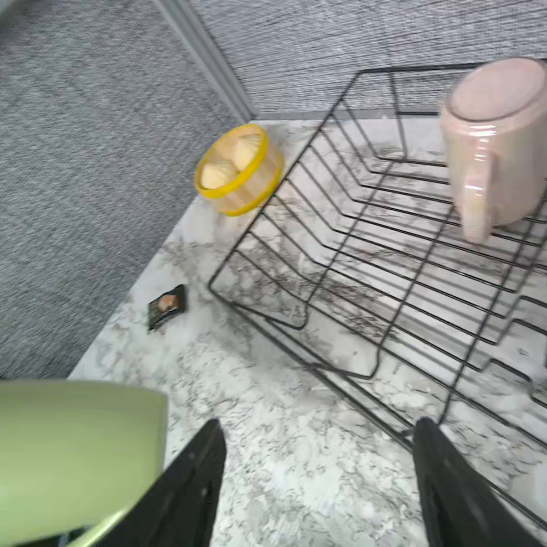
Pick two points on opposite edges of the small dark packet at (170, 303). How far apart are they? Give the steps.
True span ~ 7.9 cm
Edges: (148, 318), (186, 294)
Span in the image = sqrt((186 - 148)**2 + (318 - 294)**2) = 45 px
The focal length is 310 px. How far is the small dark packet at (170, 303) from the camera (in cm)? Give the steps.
Distance from the camera = focal length * true span / span in the image = 310 * 7.9 / 45 = 54.4 cm
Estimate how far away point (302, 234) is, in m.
0.494
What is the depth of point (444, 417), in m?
0.284
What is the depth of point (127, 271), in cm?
68.9
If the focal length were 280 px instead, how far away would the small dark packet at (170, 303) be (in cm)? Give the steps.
Distance from the camera = focal length * true span / span in the image = 280 * 7.9 / 45 = 49.2 cm
